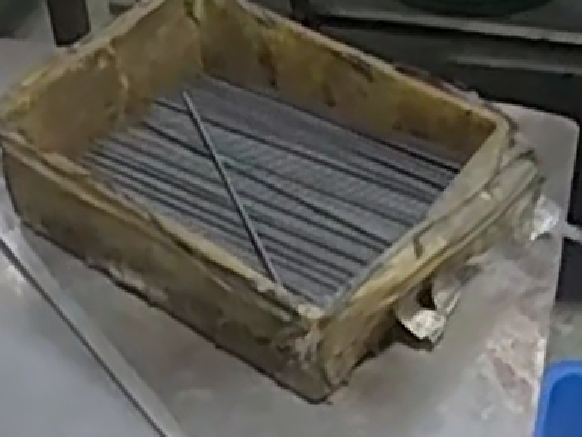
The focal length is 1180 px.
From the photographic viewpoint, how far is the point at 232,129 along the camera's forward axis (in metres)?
0.683

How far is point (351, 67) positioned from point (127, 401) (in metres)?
0.227

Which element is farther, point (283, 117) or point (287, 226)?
point (283, 117)

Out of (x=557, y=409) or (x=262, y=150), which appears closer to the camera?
(x=262, y=150)

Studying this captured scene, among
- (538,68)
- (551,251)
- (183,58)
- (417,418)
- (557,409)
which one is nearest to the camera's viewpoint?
(417,418)

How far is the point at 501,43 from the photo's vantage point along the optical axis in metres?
1.819

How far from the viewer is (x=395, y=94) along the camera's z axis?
2.163ft

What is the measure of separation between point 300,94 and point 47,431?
0.831 feet

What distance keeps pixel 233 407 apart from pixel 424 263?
0.398ft

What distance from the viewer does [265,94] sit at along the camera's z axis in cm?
71.0

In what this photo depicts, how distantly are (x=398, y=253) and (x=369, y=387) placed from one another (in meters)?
0.080

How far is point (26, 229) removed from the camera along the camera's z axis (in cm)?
67.2

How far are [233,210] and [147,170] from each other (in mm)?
58

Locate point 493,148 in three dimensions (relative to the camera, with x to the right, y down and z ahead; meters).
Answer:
(0.106, -0.036, 0.612)

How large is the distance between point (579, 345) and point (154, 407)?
1020 mm

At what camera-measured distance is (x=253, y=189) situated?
644 mm

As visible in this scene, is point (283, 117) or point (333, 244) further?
point (283, 117)

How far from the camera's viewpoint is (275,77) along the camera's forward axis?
71.8 cm

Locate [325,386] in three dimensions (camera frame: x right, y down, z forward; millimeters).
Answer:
(17, 81, 573)

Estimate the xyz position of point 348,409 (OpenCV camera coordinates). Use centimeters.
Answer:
(2.9, 9.5, 58.8)

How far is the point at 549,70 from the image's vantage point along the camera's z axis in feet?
5.930

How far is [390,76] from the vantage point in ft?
2.148

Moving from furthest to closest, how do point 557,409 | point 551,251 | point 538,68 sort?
1. point 538,68
2. point 557,409
3. point 551,251
